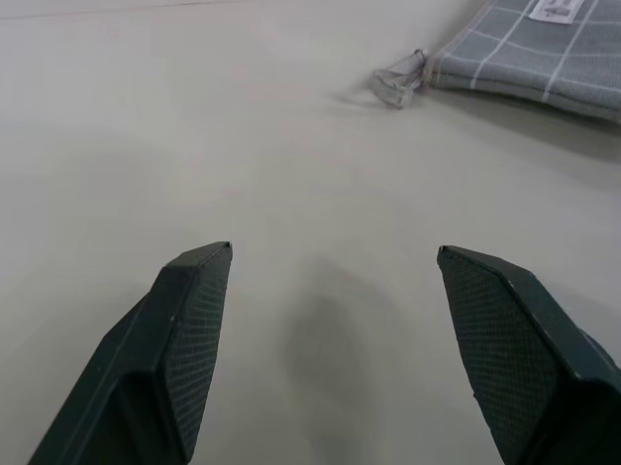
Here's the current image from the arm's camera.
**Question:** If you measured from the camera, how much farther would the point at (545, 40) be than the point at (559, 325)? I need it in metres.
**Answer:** 0.156

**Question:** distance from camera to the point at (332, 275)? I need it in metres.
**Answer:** 0.128

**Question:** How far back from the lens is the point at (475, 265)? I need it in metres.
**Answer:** 0.083

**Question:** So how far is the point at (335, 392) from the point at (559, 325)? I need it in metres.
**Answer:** 0.062

